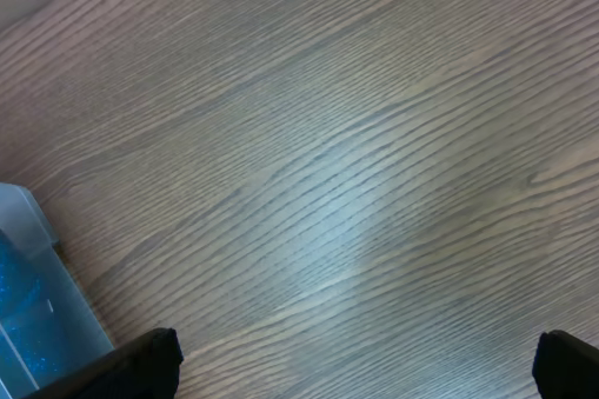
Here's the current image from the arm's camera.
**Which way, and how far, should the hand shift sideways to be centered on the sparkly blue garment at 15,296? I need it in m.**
0.288 metres left, more or less.

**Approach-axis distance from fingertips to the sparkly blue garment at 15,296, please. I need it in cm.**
18.5 centimetres forward.

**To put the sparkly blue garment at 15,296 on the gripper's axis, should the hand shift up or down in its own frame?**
It's down.

